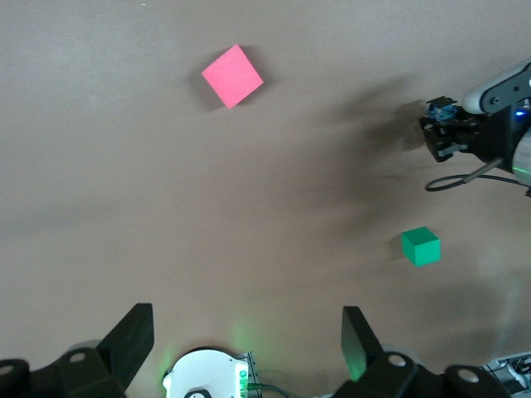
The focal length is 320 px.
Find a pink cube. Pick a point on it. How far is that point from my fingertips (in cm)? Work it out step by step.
Where the fingertips would meet: at (247, 324), depth ≈ 16.4 cm
Pink cube: at (233, 78), depth ≈ 42.4 cm
Forward = object depth - fingertip depth = 42.4 - 16.4 = 26.0 cm
Right of the fingertips ≈ -3.5 cm
Down from the fingertips ≈ -22.7 cm
Straight-line distance = √(forward² + right² + down²) = √(26.0² + (-3.5)² + (-22.7)²) = 34.7 cm
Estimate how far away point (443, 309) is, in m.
0.73
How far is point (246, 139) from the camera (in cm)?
51.9
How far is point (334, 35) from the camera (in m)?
0.47
